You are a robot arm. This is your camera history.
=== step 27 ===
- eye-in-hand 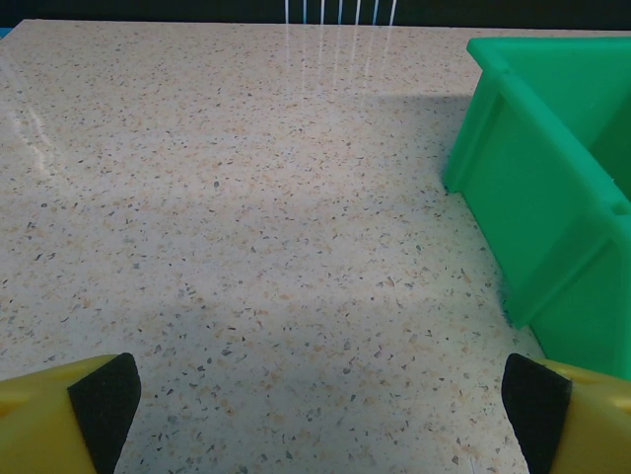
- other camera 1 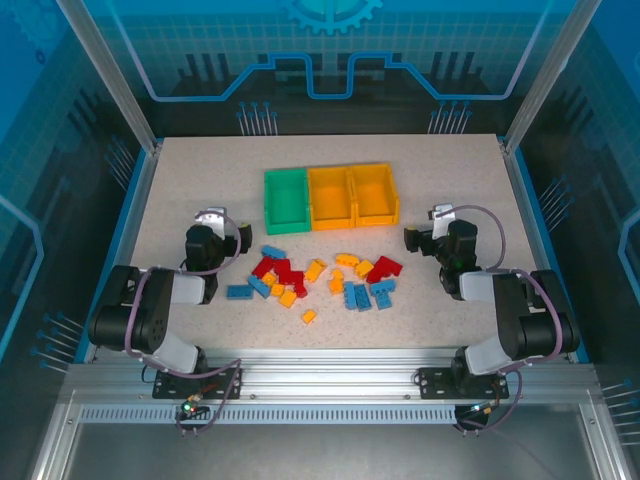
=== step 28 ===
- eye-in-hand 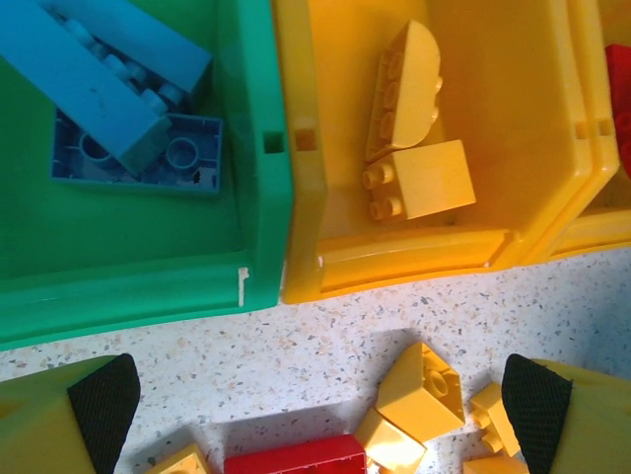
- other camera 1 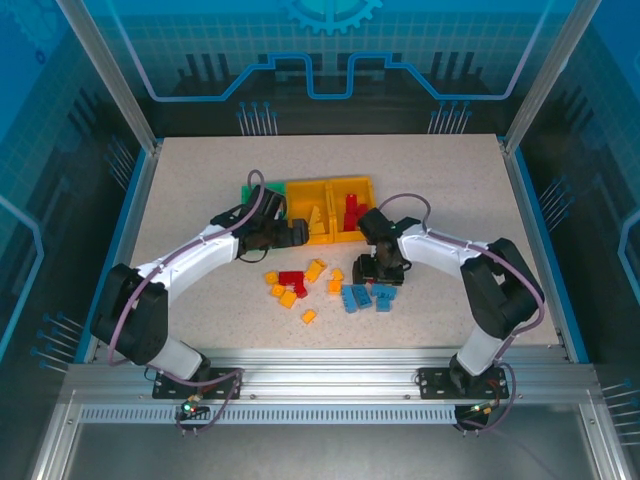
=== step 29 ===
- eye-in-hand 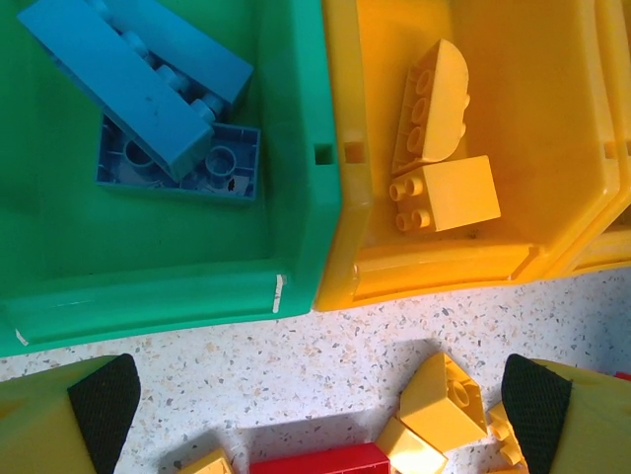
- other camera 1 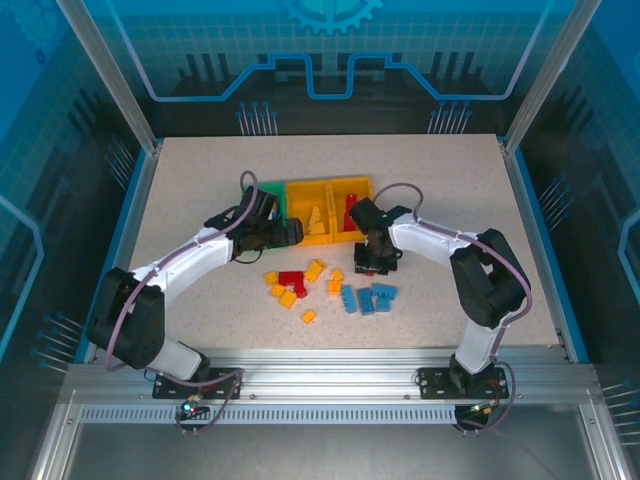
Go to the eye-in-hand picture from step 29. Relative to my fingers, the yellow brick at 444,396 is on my right.
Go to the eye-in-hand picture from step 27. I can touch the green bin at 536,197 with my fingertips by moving 0.093 m right, 0.013 m up and 0.090 m forward.
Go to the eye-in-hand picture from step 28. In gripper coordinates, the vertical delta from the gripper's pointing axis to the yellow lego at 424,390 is 0.072 m down.
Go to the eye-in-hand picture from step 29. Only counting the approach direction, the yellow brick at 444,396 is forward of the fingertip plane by 0.061 m.
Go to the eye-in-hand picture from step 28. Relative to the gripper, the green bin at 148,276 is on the left.
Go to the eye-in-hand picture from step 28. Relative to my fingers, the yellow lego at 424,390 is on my right.
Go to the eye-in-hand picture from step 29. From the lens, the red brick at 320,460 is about 0.179 m away.
